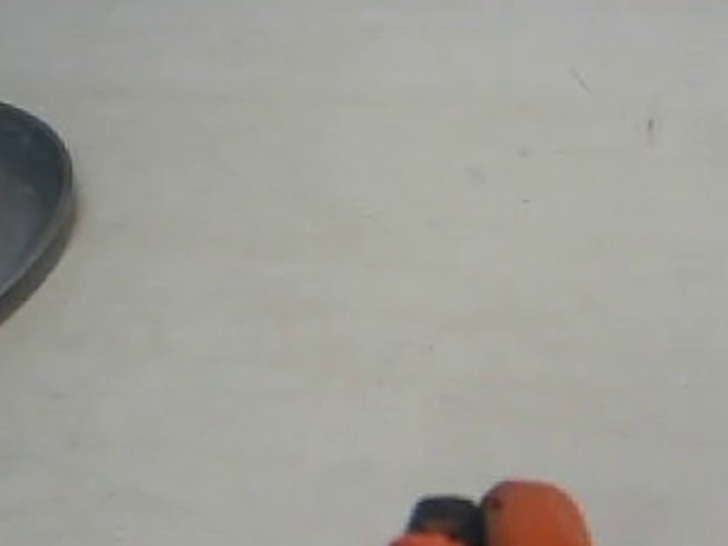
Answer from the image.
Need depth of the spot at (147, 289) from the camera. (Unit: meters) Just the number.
0.47
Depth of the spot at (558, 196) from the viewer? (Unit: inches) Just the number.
19
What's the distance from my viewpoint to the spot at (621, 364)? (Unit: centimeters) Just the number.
40
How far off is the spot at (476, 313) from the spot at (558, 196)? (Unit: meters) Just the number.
0.08
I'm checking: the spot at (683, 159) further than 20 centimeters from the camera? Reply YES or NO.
YES
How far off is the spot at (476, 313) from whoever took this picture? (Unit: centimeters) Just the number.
43
